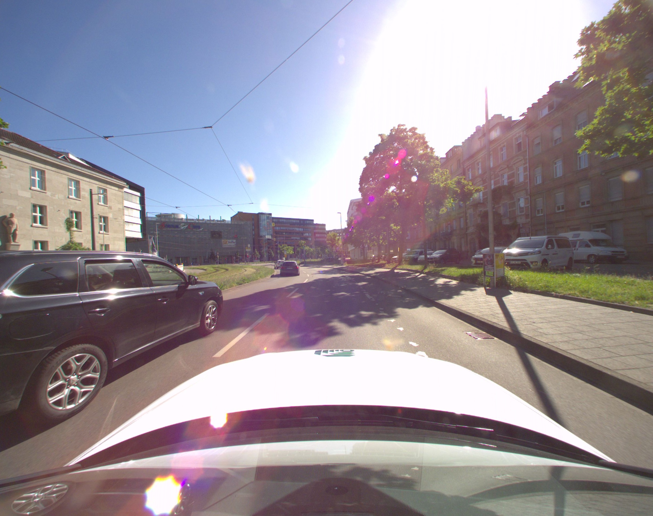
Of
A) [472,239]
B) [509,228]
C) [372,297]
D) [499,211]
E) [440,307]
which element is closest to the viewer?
[440,307]

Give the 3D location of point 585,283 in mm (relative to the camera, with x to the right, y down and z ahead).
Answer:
(7540, 792, 7253)

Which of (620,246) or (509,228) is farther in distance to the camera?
(509,228)

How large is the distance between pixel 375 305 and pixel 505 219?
33.1 m

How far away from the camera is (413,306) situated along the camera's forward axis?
7.45m

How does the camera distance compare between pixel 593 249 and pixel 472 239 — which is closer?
pixel 593 249

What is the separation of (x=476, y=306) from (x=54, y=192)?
3855cm

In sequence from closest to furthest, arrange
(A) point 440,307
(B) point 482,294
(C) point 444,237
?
1. (A) point 440,307
2. (B) point 482,294
3. (C) point 444,237

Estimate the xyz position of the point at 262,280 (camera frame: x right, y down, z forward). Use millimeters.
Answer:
(-4849, 1686, 17150)

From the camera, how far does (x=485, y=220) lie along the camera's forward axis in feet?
119

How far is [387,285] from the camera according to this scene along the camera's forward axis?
43.3 ft

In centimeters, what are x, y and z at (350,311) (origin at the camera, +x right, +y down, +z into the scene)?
(53, 148, 673)

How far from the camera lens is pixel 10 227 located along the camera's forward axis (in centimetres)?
2163

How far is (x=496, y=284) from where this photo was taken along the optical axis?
8947 mm

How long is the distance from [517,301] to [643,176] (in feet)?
74.2

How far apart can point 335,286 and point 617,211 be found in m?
24.2

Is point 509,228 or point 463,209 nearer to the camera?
point 509,228

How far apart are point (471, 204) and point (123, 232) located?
170 ft

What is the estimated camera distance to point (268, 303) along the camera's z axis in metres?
8.22

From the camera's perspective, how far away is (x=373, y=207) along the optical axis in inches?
800

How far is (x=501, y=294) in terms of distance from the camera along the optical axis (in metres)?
7.32

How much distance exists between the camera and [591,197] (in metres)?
21.6

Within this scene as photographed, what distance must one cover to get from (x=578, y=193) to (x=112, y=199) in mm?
52579
